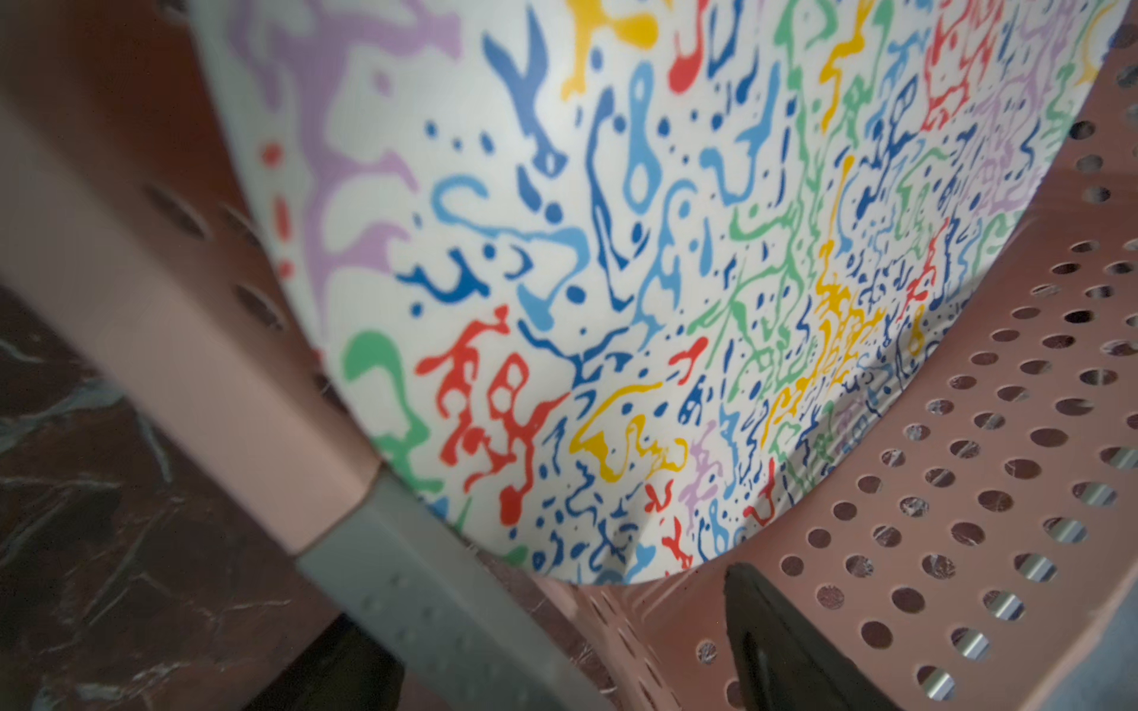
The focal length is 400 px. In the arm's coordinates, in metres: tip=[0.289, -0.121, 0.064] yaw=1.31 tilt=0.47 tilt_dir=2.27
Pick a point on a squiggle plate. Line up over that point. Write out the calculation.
Squiggle plate: pixel (616, 277)
Going straight down, the gripper lands at: (568, 579)
Error right in the picture ≈ 0.004 m
Error up in the picture ≈ 0.065 m
Picture right, in the arm's axes = (cos(yaw), sin(yaw)) = (cos(1.31), sin(1.31)) = (0.258, 0.966)
Picture up, in the arm's axes = (-sin(yaw), cos(yaw)) = (-0.966, 0.258)
Move = error right * picture right + error up * picture up = 0.004 * (0.258, 0.966) + 0.065 * (-0.966, 0.258) = (-0.062, 0.021) m
New position = tip + move = (0.289, -0.121) + (-0.062, 0.021) = (0.227, -0.100) m
Distance to move = sqrt((-0.062)^2 + 0.021^2) = 0.065 m
Lined up to begin with (within 0.02 m)? 0.065 >= 0.02, so no
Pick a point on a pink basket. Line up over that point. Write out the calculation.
Pink basket: pixel (985, 431)
Going straight down, the gripper lands at: (568, 579)
Error right in the picture ≈ 0.173 m
Error up in the picture ≈ 0.016 m
Picture right, in the arm's axes = (cos(yaw), sin(yaw)) = (cos(1.31), sin(1.31)) = (0.258, 0.966)
Picture up, in the arm's axes = (-sin(yaw), cos(yaw)) = (-0.966, 0.258)
Move = error right * picture right + error up * picture up = 0.173 * (0.258, 0.966) + 0.016 * (-0.966, 0.258) = (0.029, 0.171) m
New position = tip + move = (0.289, -0.121) + (0.029, 0.171) = (0.318, 0.050) m
Distance to move = sqrt(0.029^2 + 0.171^2) = 0.173 m
Lined up to begin with (within 0.02 m)? 0.173 >= 0.02, so no
